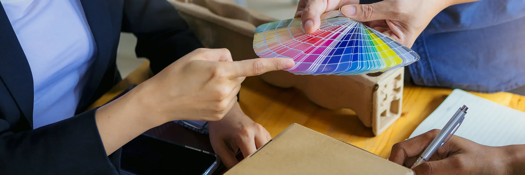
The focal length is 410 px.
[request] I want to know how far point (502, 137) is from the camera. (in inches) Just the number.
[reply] 25.5
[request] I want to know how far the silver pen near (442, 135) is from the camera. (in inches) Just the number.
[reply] 20.2
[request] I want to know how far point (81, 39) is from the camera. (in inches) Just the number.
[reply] 30.0
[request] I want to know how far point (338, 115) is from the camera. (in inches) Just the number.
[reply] 29.4
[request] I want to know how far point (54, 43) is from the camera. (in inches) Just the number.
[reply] 28.4
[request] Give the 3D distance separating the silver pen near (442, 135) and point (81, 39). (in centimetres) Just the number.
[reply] 63.0
